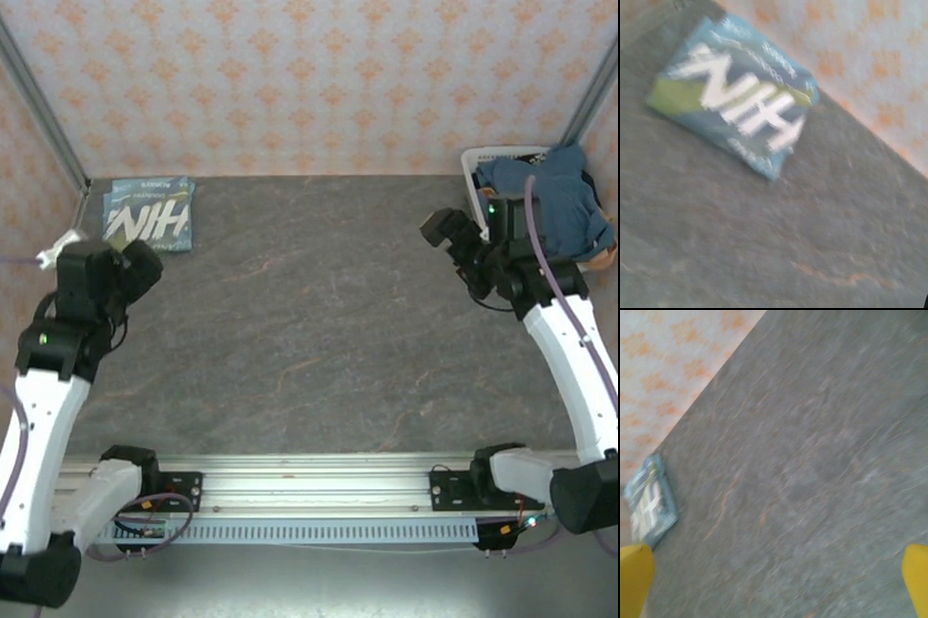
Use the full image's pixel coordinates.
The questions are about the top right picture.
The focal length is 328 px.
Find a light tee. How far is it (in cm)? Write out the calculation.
Pixel: (733, 103)
Opposite edges: (678, 52), (802, 128)
Span in the image = sqrt((802 - 678)**2 + (128 - 52)**2) = 145 px
Actual span ~ 20.2 cm
Distance = focal length * actual span / span in the image = 328 * 20.2 / 145 = 45.7 cm
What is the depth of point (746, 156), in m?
0.43
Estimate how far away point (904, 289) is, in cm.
48.3
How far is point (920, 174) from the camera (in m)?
0.61
